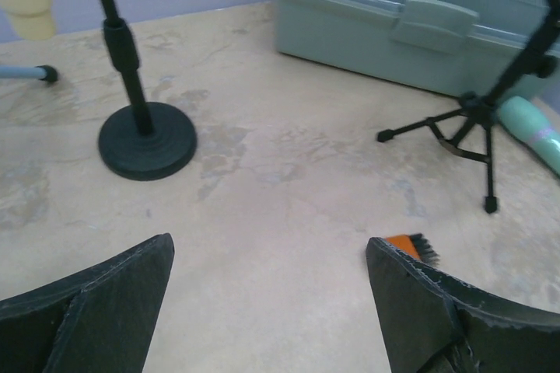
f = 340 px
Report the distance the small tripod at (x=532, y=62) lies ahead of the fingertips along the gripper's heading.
I'd say 22.5cm.

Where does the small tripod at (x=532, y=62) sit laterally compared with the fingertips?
24.6cm right or so.

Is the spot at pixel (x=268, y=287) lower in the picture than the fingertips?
Yes.

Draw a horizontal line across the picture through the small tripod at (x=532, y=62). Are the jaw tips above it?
No.

